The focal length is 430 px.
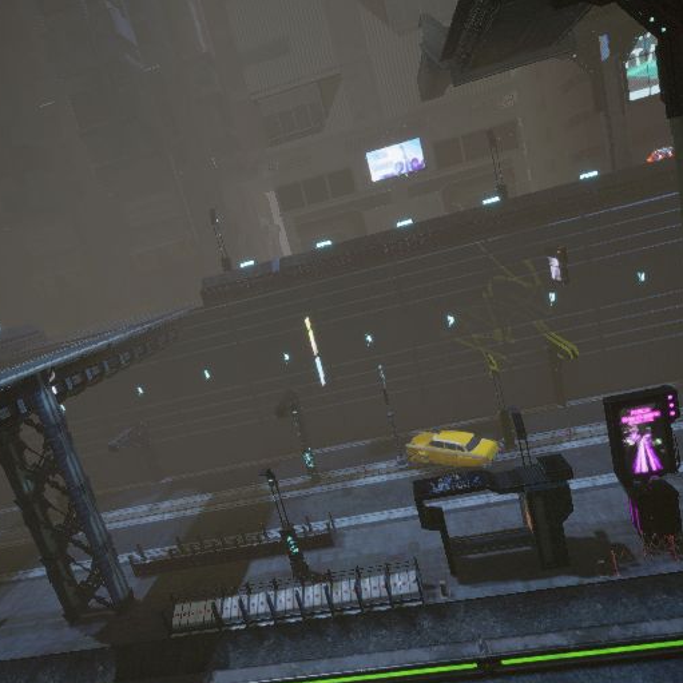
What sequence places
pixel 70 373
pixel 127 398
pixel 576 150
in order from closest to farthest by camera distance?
pixel 70 373
pixel 127 398
pixel 576 150

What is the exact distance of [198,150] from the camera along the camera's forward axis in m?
43.3

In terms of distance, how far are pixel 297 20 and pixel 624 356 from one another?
39637 millimetres

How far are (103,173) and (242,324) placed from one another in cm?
2770

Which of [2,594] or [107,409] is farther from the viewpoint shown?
[107,409]

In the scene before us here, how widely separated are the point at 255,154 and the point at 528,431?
3727cm

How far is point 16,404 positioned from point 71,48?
37345mm

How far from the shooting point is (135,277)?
1808 inches

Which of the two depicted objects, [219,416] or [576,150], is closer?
[219,416]

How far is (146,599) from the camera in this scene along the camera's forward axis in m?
21.3

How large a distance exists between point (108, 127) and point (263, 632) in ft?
138

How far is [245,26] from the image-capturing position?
3884cm

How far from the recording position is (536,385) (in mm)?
29353

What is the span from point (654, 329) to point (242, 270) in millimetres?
27668

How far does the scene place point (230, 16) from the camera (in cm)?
3877

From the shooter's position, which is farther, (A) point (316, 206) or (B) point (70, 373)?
(A) point (316, 206)

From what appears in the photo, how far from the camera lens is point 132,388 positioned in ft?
107

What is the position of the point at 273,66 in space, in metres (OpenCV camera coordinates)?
(-6.48, -26.38, 39.46)

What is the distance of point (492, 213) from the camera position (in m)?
27.3

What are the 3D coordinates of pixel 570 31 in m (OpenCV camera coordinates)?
(10.35, -14.07, 18.54)

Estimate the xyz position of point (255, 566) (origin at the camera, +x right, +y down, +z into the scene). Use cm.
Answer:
(-416, 1086, 2151)

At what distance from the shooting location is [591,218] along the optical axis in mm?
26157

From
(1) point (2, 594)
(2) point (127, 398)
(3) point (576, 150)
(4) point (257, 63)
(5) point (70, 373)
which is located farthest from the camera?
(4) point (257, 63)
